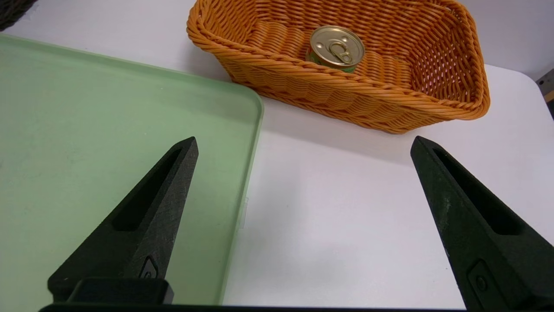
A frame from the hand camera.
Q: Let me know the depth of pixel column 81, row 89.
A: 12.0 inches.
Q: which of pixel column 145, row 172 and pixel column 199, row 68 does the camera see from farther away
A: Pixel column 199, row 68.
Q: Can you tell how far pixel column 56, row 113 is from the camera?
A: 11.2 inches.
